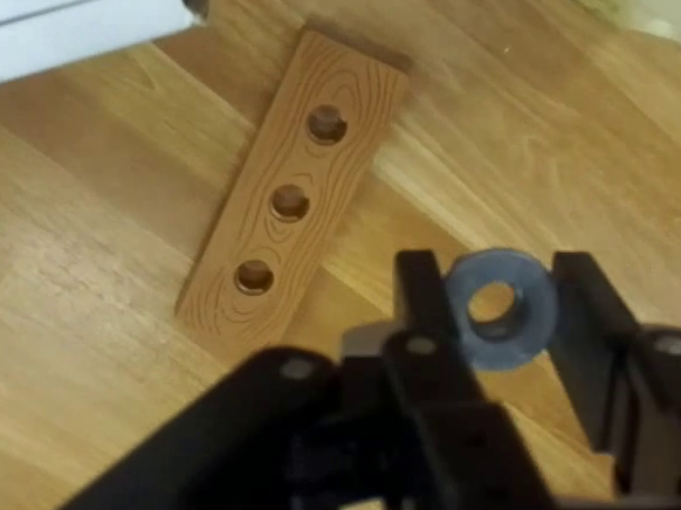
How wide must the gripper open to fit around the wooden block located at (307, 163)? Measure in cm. About 4 centimetres
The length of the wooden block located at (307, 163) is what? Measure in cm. About 12 centimetres
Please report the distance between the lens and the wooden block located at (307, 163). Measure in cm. About 30 centimetres
